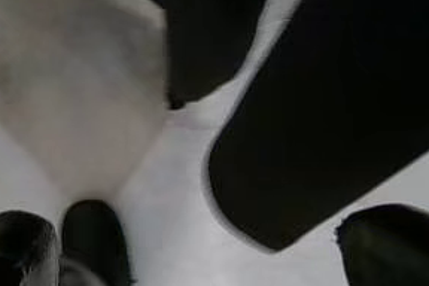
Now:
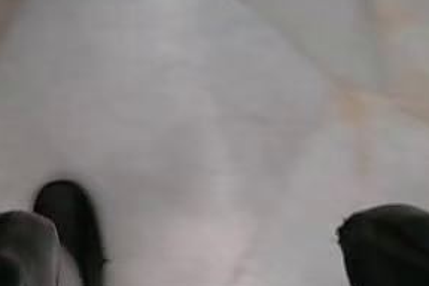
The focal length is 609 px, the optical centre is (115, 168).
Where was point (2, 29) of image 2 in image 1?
[113, 184]
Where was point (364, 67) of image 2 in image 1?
out of view
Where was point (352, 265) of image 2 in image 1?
on the gripper
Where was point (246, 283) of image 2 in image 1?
out of view
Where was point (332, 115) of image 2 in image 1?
out of view
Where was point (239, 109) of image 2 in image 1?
out of view
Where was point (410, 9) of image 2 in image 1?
out of view
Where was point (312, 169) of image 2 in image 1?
out of view
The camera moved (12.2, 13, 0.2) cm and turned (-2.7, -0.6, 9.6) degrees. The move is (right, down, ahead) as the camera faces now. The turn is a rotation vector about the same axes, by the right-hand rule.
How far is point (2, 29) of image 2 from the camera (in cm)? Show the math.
In image 1: (113, 184)
Lens distortion: small
Without the rotation = (113, 184) rotated by (2.7, 0.6, -9.6) degrees = (120, 155)
Shift in y = 155 - 29 = 126 px
Pixels from centre = 155 - 168 = -13 px
Depth = (focal length · move down - pixels from centre · move ahead) / shift = (609 · 13 - (-13) · 0.2) / 126 = (7917 - (-2.6)) / 126 = 7919.6 / 126 = 62.9 cm
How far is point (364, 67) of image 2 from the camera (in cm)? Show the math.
In image 1: out of view, so can't triangulate
Depth ≈ 60.7 cm
